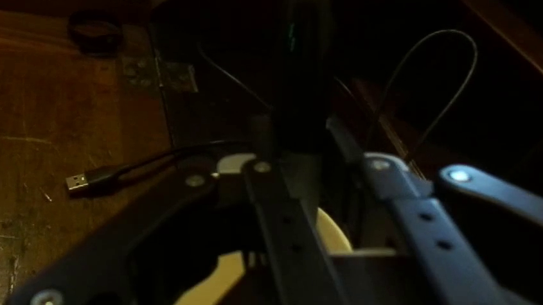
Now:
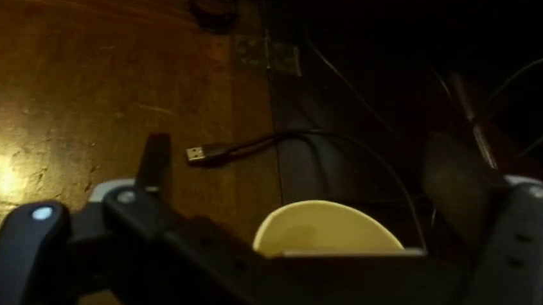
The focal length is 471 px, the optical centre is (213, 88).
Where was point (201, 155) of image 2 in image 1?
[84, 182]
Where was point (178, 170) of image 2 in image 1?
[55, 204]
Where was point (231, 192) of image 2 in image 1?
hidden
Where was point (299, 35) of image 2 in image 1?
[193, 53]
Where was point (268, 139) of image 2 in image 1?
[166, 157]
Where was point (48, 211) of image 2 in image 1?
on the gripper
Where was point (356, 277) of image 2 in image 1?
on the gripper
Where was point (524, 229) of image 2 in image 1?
on the gripper
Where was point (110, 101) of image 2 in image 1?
out of view
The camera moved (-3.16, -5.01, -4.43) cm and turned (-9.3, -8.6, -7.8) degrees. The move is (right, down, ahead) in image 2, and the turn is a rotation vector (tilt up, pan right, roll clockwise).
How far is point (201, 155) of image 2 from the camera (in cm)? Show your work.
Same point in image 1: (84, 182)
Lens distortion: small
With the camera's turn undone = (84, 182) rotated by (9.3, 8.6, 7.8) degrees = (153, 90)
Shift in y = 90 − 155 = -65 px
Pixels from centre = 90 − 88 = 2 px
Depth = (focal length × move down − pixels from centre × move ahead) ÷ shift = (471 × (-5.01) − 2 × (-4.43)) ÷ (-65) = (-2359.71 − (-8.86)) ÷ (-65) = -2350.85 ÷ (-65) = 36.2 cm
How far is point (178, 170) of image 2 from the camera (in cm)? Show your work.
Same point in image 1: (55, 204)
Lens distortion: small
With the camera's turn undone = (55, 204) rotated by (9.3, 8.6, 7.8) degrees = (125, 106)
Shift in y = 106 − 170 = -64 px
Pixels from centre = 106 − 88 = 18 px
Depth = (focal length × move down − pixels from centre × move ahead) ÷ shift = (471 × (-5.01) − 18 × (-4.43)) ÷ (-64) = (-2359.71 − (-79.74)) ÷ (-64) = -2279.97 ÷ (-64) = 35.6 cm
